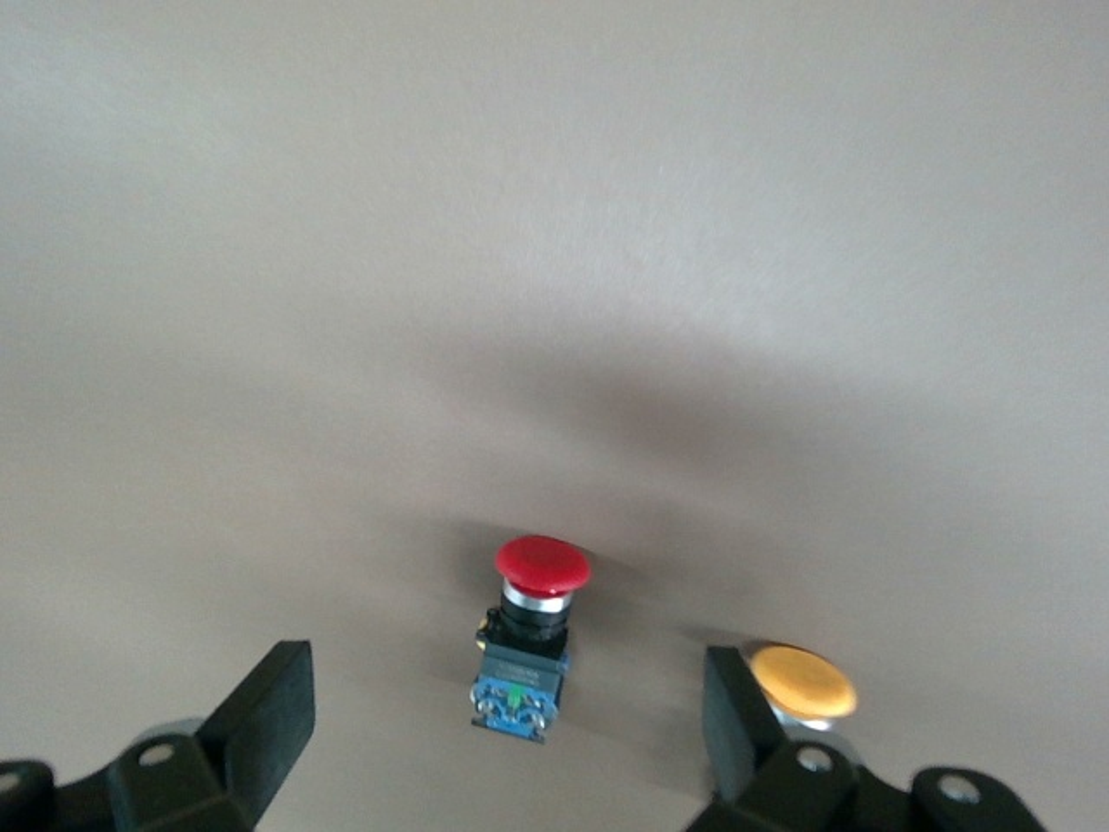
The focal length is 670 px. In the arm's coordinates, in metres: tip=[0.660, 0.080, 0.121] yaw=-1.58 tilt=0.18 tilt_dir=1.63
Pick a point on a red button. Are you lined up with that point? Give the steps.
Red button: at (544, 567)
Spot straight below the gripper: (582, 520)
Error right in the image: about -0.013 m
Error up in the image: about -0.013 m
Image right, in the arm's axes = (cos(yaw), sin(yaw)) = (cos(-1.58), sin(-1.58)) = (-0.009, -1.000)
Image up, in the arm's axes = (-sin(yaw), cos(yaw)) = (1.000, -0.009)
Move = error right * image right + error up * image up = -0.013 * (-0.009, -1.000) + (-0.013) * (1.000, -0.009) = (-0.013, 0.013) m
Goal = tip + move = (0.660, 0.080) + (-0.013, 0.013) = (0.647, 0.093) m
Distance to move = sqrt((-0.013)^2 + 0.013^2) = 0.018 m
Lined up (within 0.02 m)? 0.018 < 0.02, so yes
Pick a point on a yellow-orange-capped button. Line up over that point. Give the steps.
Yellow-orange-capped button: at (803, 683)
Spot straight below the gripper: (582, 520)
Error right in the image: about 0.088 m
Error up in the image: about -0.055 m
Image right, in the arm's axes = (cos(yaw), sin(yaw)) = (cos(-1.58), sin(-1.58)) = (-0.009, -1.000)
Image up, in the arm's axes = (-sin(yaw), cos(yaw)) = (1.000, -0.009)
Move = error right * image right + error up * image up = 0.088 * (-0.009, -1.000) + (-0.055) * (1.000, -0.009) = (-0.056, -0.088) m
Goal = tip + move = (0.660, 0.080) + (-0.056, -0.088) = (0.604, -0.008) m
Distance to move = sqrt((-0.056)^2 + (-0.088)^2) = 0.104 m
Lined up before moving (within 0.02 m)? 0.104 >= 0.02, so no
